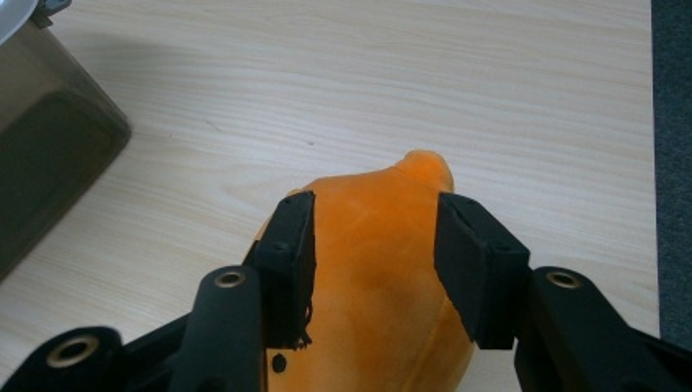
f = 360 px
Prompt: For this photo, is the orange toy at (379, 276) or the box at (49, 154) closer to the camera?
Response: the orange toy

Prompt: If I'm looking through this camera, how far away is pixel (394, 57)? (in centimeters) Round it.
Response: approx. 32 centimeters

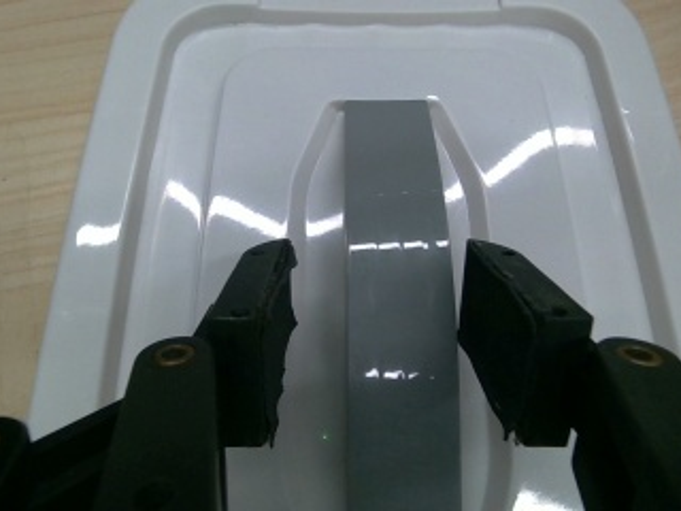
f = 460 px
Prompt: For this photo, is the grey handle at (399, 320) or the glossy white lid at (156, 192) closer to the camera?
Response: the grey handle

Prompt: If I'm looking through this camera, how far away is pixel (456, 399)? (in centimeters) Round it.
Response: approx. 9 centimeters

